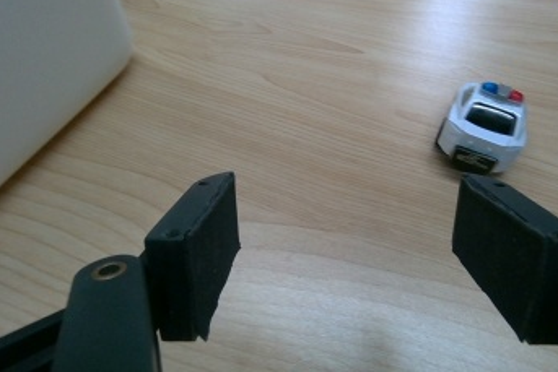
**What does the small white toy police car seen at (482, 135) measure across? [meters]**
0.04

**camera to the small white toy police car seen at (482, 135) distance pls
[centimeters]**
17

